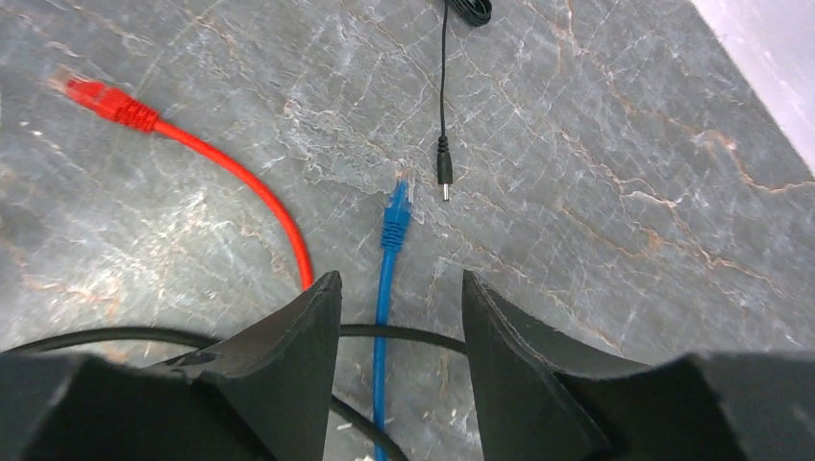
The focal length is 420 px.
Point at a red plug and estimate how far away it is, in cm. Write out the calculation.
Pixel: (103, 98)
Endpoints: (50, 78), (156, 122)
Size in pixels = √((156 - 50)² + (122 - 78)²) = 115 px
Actual size ≈ 5.6 cm
Depth = focal length · actual size / size in pixels = 420 · 5.6 / 115 = 20.5 cm
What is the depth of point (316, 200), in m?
0.22
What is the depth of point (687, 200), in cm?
26.9
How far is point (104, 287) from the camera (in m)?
0.20
